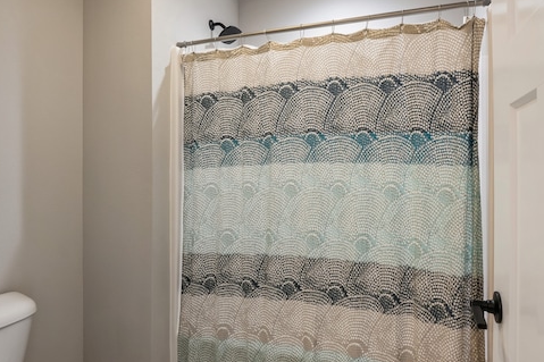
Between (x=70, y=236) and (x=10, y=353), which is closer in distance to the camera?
(x=10, y=353)

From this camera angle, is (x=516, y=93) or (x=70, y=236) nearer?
(x=516, y=93)

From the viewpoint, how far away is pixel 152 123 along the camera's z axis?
5.36 feet

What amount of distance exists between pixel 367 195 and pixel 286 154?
15.2 inches

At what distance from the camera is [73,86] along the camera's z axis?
1.74m

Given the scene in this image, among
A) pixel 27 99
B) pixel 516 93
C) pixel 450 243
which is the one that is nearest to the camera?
pixel 516 93

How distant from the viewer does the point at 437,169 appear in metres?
1.23

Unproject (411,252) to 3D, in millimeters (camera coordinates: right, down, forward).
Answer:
(539, 275, 1264)

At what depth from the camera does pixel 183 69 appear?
172 centimetres

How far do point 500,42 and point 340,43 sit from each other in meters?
0.71

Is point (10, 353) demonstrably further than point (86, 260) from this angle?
No

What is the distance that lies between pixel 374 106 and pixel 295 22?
1296 millimetres

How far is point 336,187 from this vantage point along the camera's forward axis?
138 centimetres

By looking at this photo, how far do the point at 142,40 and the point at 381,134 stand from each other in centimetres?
119

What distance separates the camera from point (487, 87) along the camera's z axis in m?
1.21

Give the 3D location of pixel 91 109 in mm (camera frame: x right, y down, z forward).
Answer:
(-896, -358, 1760)

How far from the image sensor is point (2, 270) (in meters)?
1.46

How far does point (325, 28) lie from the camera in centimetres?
223

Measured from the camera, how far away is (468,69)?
3.94ft

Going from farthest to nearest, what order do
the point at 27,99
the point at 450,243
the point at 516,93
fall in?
the point at 27,99 > the point at 450,243 > the point at 516,93

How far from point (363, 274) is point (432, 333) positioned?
0.32m

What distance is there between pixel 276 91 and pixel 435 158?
2.35 ft

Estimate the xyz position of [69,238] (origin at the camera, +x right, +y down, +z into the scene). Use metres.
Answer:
(-0.98, 0.28, 1.72)
